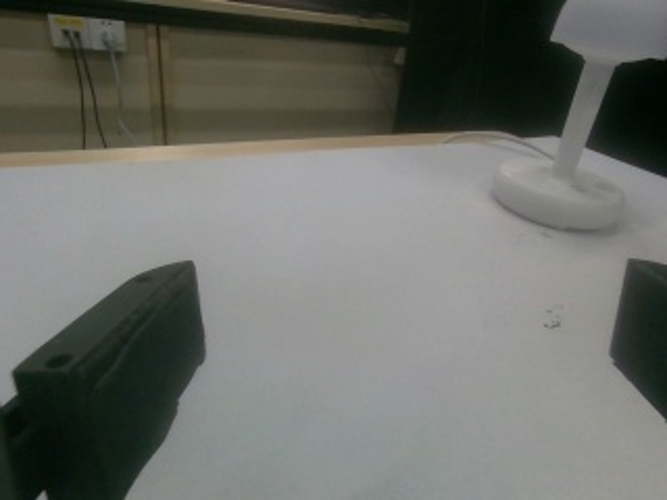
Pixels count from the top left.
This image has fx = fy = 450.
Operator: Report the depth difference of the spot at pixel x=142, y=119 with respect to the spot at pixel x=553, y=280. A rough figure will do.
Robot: 1.12 metres
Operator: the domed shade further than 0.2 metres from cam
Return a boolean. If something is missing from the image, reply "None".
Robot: true
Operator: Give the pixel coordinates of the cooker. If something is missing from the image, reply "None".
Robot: None
